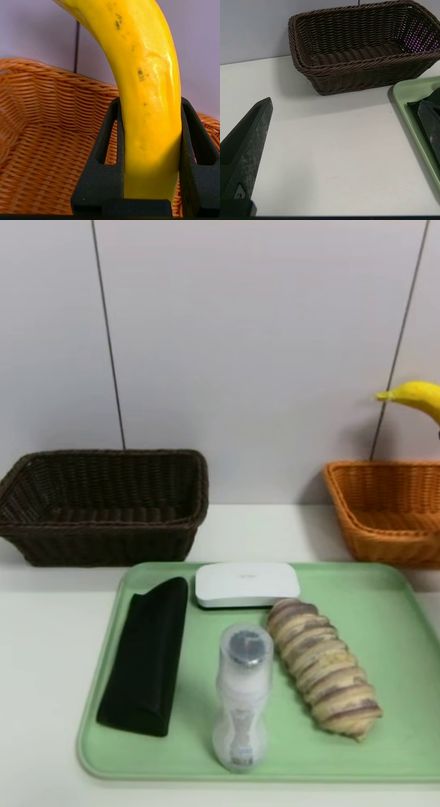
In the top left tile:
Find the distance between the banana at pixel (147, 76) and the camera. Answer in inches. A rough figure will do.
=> 3 inches
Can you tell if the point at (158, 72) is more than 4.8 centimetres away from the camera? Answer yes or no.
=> yes
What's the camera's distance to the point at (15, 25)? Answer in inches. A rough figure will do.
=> 8 inches
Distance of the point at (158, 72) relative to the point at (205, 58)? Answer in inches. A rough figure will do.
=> 5 inches
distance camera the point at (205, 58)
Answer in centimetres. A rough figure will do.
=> 18 centimetres
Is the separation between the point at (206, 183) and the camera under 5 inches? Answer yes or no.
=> yes
